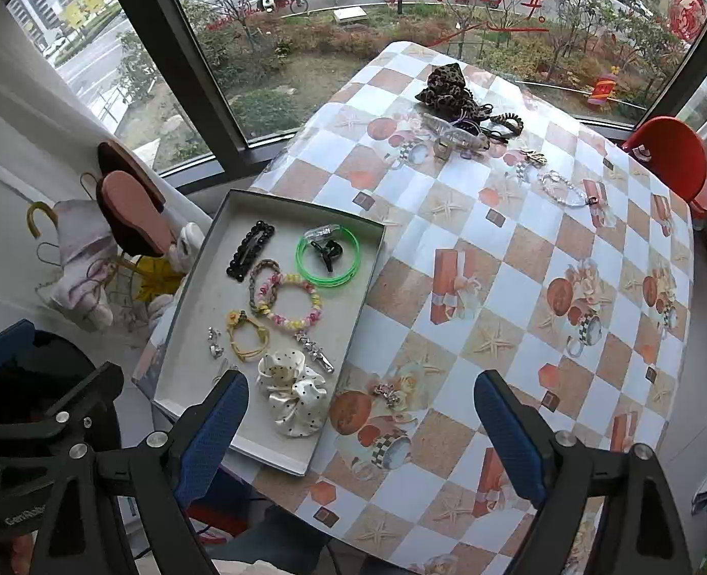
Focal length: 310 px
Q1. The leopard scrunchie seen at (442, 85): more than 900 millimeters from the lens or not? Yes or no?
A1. no

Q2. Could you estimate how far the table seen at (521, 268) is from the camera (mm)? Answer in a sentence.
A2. The table seen at (521, 268) has a depth from the camera of 360 millimeters.

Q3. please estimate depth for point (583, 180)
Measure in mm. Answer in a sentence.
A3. From where the picture was taken, point (583, 180) is about 391 millimeters away.

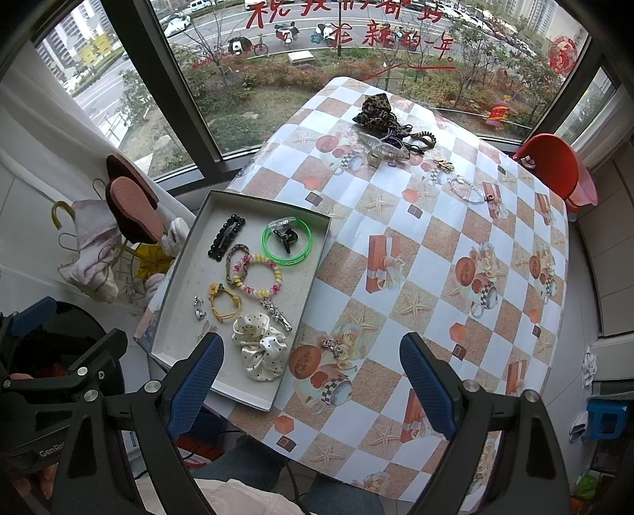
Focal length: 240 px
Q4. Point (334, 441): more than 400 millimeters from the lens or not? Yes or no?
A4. no

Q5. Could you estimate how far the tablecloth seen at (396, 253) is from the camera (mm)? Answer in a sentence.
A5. The tablecloth seen at (396, 253) has a depth from the camera of 371 millimeters.

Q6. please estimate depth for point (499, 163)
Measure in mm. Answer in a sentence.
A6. From where the picture was taken, point (499, 163) is about 422 millimeters away.

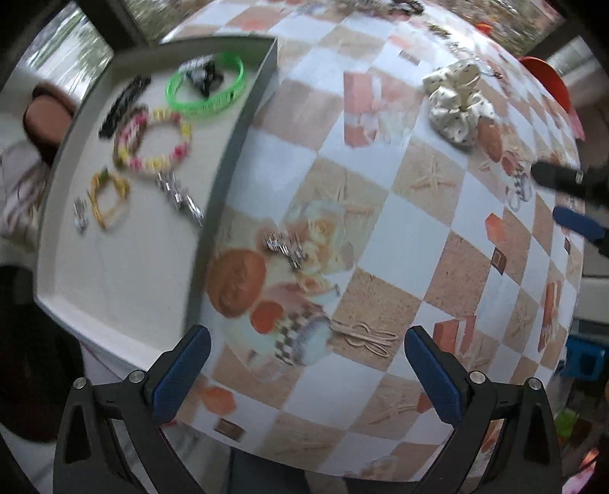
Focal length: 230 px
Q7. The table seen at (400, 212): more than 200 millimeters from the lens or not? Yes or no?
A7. no

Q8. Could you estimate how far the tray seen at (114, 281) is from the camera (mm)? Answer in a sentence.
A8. The tray seen at (114, 281) has a depth from the camera of 153 millimeters.

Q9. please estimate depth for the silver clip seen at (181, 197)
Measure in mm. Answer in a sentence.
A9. From where the picture was taken, the silver clip seen at (181, 197) is about 156 millimeters away.

